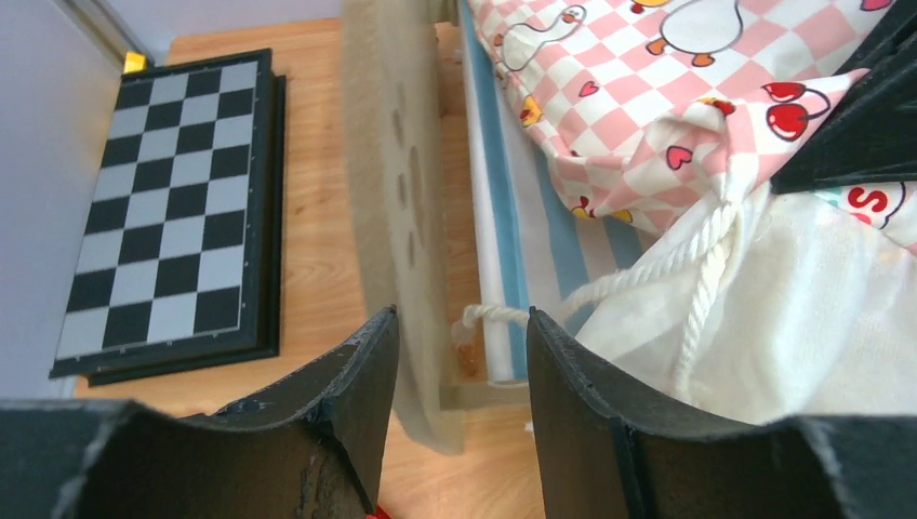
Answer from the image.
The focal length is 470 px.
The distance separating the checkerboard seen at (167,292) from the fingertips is 12.6 in.
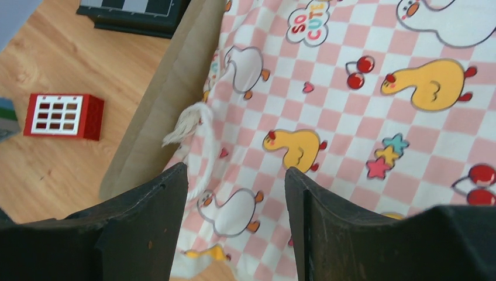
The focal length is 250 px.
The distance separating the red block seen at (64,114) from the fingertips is 12.7 in.
